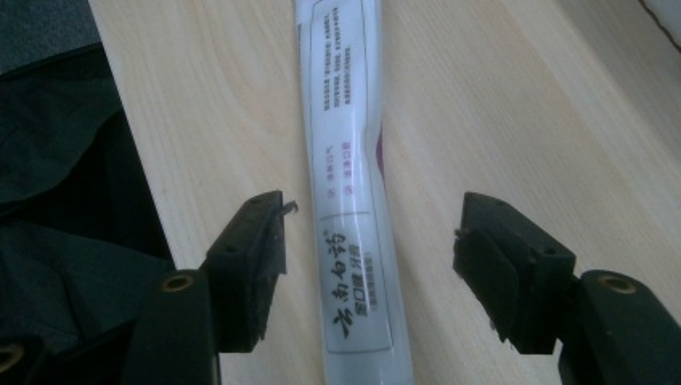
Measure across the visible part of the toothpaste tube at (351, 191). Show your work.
Physical size ≈ 2.7 cm
Endpoints: (312, 195), (384, 189)
Size in pixels = √((384 - 312)² + (195 - 189)²) = 72 px
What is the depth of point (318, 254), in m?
0.123
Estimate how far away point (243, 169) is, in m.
0.154
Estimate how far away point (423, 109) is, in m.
0.162
